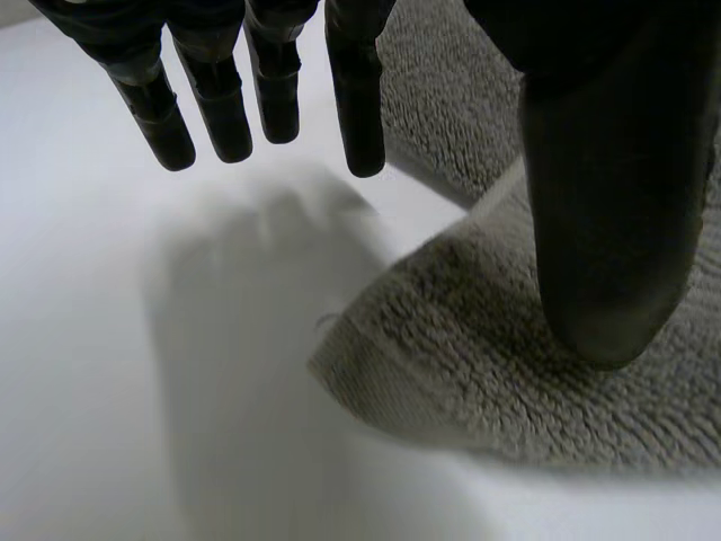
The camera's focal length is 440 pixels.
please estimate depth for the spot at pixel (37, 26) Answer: 21.0 inches
